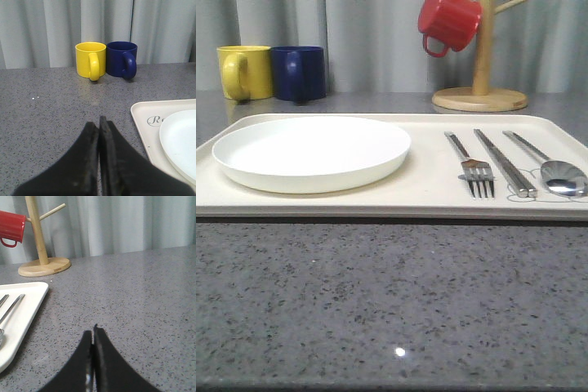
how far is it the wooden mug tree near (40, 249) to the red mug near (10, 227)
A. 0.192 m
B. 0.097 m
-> B
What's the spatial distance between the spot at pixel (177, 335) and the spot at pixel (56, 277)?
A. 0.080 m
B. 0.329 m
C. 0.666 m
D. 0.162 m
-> B
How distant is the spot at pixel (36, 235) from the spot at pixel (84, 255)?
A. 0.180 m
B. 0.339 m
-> A
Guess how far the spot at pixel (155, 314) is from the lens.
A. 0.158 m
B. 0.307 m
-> B
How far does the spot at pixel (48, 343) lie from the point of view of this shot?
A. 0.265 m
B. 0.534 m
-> A
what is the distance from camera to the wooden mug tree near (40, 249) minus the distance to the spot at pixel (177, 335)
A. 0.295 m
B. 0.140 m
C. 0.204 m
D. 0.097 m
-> A
